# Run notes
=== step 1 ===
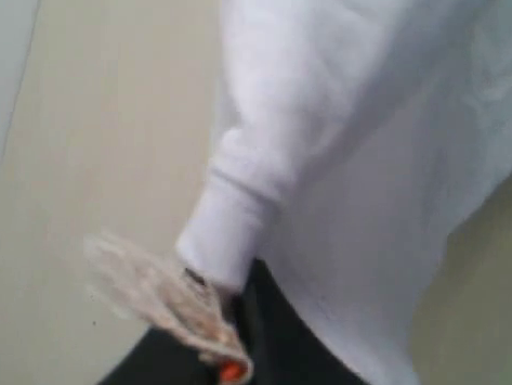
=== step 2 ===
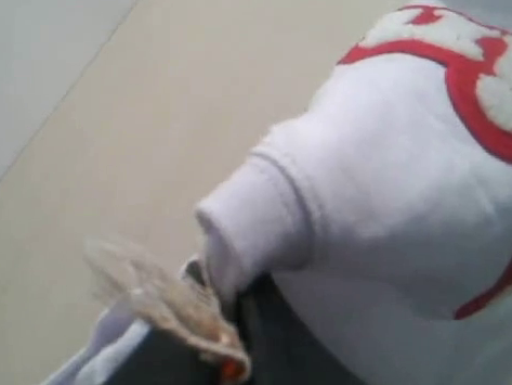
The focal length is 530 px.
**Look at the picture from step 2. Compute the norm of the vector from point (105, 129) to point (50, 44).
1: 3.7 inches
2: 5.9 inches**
2

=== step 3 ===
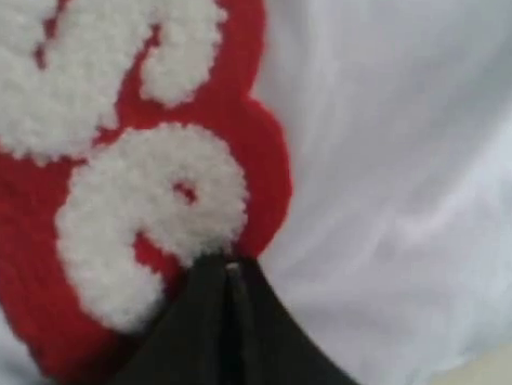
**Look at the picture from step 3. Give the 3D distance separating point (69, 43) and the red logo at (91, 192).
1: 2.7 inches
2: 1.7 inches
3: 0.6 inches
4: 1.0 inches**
4

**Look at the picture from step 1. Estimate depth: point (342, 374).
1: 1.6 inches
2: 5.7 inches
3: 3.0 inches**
3

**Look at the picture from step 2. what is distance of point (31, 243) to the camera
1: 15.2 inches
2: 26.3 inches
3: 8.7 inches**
2

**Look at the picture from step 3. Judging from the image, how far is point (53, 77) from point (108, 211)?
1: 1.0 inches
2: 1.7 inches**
1

